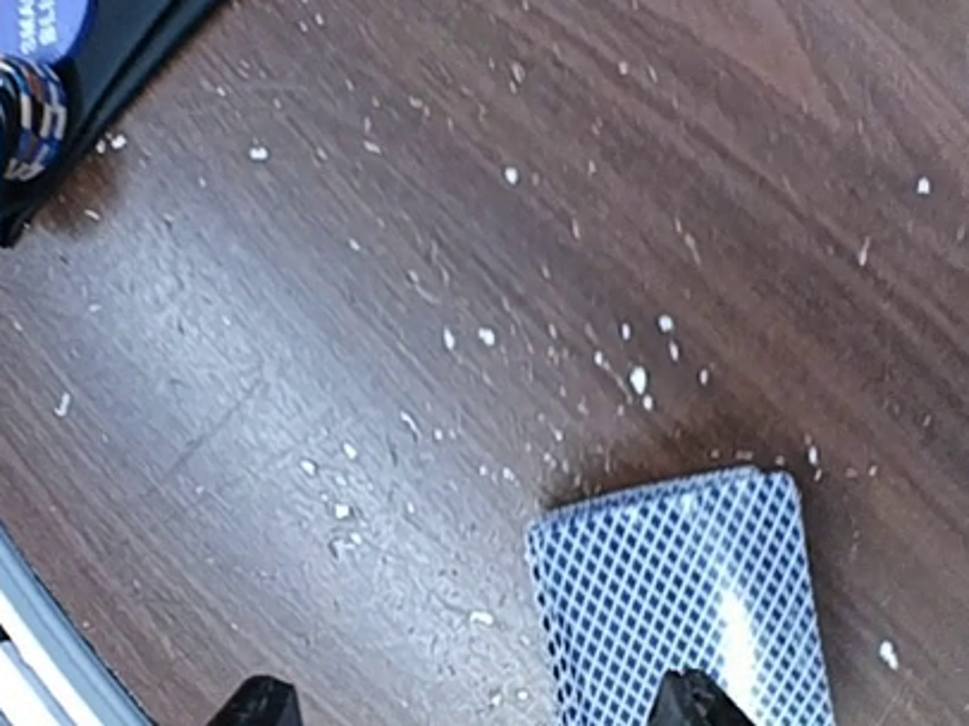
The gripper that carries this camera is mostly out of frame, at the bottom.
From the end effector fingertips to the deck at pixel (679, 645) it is 9.2 centimetres.
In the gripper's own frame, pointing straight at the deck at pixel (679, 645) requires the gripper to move down.
